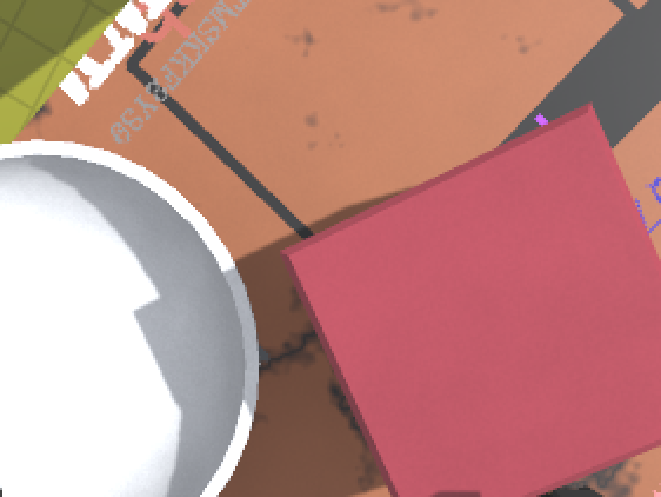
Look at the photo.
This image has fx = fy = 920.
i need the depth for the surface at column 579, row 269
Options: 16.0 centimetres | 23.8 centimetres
16.0 centimetres

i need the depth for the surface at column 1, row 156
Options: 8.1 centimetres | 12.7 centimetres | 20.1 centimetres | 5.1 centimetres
20.1 centimetres

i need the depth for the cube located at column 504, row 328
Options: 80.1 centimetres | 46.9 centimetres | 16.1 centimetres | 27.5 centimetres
16.1 centimetres

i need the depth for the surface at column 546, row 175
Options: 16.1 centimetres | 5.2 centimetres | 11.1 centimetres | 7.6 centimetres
16.1 centimetres

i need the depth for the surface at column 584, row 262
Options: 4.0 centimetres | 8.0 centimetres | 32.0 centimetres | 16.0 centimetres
16.0 centimetres

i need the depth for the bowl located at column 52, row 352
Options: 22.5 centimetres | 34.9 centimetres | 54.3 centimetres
22.5 centimetres

